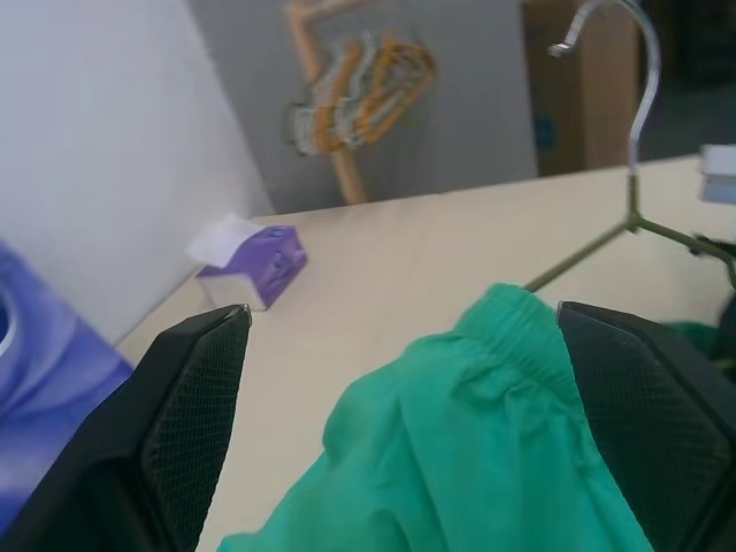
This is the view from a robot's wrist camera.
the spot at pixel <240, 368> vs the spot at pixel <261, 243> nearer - the spot at pixel <240, 368>
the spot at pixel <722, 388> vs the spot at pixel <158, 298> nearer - the spot at pixel <722, 388>
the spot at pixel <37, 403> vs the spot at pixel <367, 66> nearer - the spot at pixel <37, 403>
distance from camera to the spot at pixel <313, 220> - 80.3 cm
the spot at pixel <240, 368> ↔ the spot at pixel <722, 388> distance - 8.7 cm
